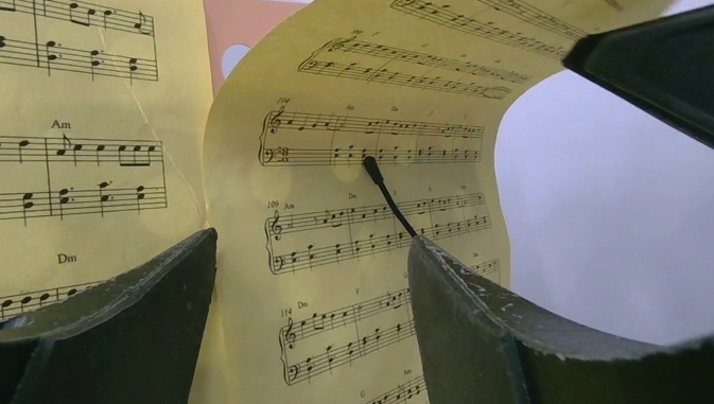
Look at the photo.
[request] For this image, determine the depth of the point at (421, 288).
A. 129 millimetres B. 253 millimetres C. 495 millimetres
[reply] A. 129 millimetres
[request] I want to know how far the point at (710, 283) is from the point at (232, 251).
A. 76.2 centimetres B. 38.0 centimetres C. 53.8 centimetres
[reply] C. 53.8 centimetres
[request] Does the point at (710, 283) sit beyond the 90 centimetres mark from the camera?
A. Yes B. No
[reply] B. No
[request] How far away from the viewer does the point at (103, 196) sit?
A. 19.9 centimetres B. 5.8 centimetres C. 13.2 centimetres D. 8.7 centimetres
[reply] C. 13.2 centimetres
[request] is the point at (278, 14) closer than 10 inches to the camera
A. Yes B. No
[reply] A. Yes
